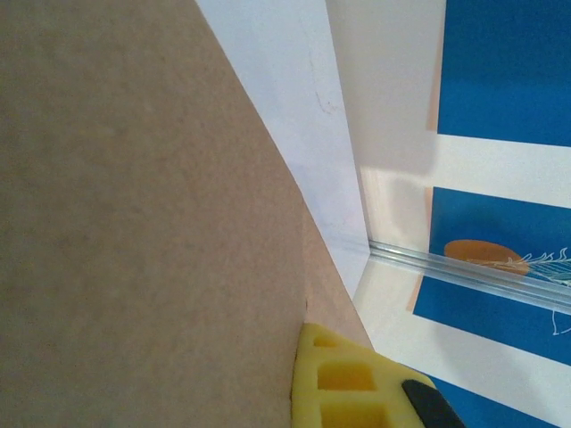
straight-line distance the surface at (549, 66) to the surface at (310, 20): 26 cm
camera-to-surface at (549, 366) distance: 66 cm
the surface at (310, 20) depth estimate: 38 cm
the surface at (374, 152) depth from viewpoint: 59 cm
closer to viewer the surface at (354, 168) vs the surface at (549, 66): The surface at (549, 66)
